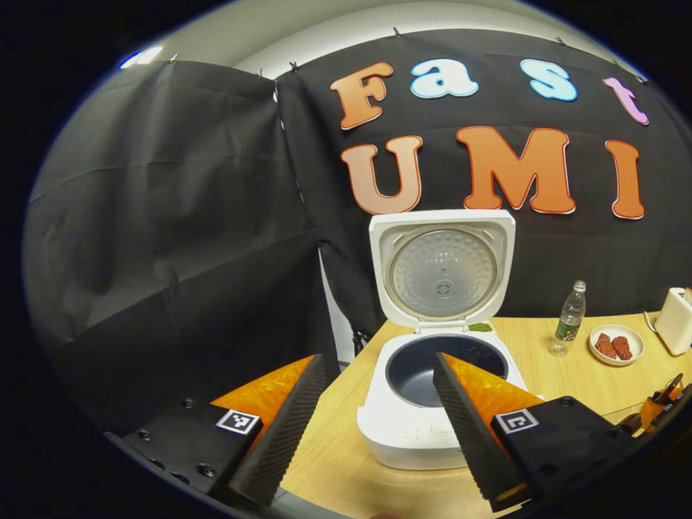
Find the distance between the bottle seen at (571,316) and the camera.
about 33.8 centimeters
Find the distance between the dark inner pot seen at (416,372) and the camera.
about 42.6 centimeters
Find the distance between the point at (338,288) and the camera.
about 118.3 centimeters
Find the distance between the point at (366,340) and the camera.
about 126.7 centimeters
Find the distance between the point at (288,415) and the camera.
about 8.0 centimeters
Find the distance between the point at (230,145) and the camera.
about 74.4 centimeters
